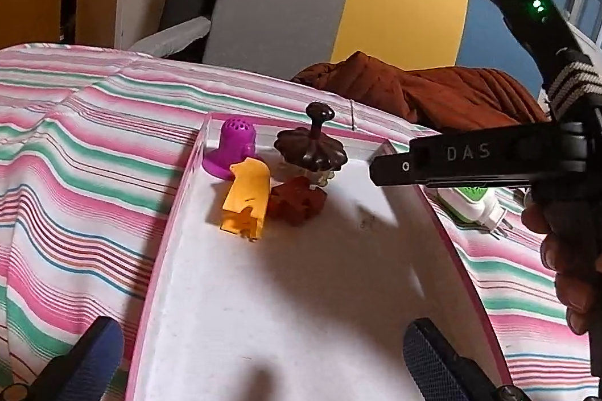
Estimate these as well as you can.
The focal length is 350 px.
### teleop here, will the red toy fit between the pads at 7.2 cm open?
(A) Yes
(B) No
(A) Yes

